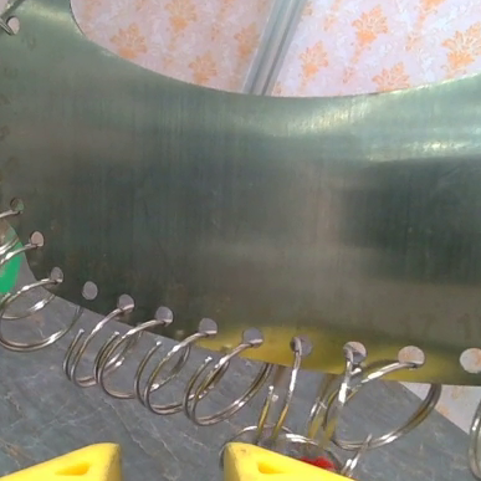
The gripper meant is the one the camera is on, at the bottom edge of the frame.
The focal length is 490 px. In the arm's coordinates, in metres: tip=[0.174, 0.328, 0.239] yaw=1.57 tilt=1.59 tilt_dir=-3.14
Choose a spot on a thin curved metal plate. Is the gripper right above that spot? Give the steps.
Thin curved metal plate: pixel (269, 199)
Going straight down, the gripper lands: below the image
Gap right in the image ≈ 0.003 m
Gap up in the image ≈ 0.021 m
Image right, in the arm's axes = (cos(yaw), sin(yaw)) = (cos(1.57), sin(1.57)) = (0.001, 1.000)
Image up, in the arm's axes = (-sin(yaw), cos(yaw)) = (-1.000, 0.001)
Move = gap right × image right + gap up × image up = 0.003 × (0.001, 1.000) + 0.021 × (-1.000, 0.001) = (-0.021, 0.003) m
Goal = tip + move = (0.174, 0.328) + (-0.021, 0.003) = (0.153, 0.331) m
Length of the move = √((-0.021)² + 0.003²) = 0.021 m
Lined up (within 0.02 m)? 0.021 ≥ 0.02, so no
